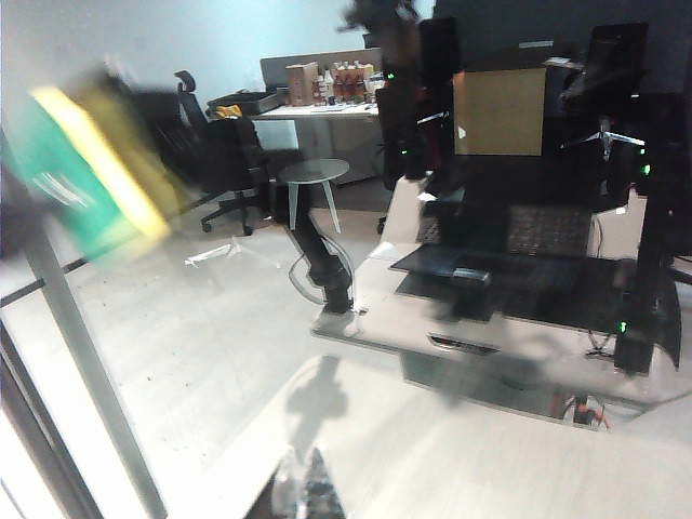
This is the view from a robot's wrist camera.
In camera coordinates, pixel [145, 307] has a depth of 112.0 in.
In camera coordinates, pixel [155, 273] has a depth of 127.2 in.
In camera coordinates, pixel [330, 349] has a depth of 43.1 in.
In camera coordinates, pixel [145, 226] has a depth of 14.5 in.
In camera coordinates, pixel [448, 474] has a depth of 30.4 in.
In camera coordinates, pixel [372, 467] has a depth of 31.4 in.
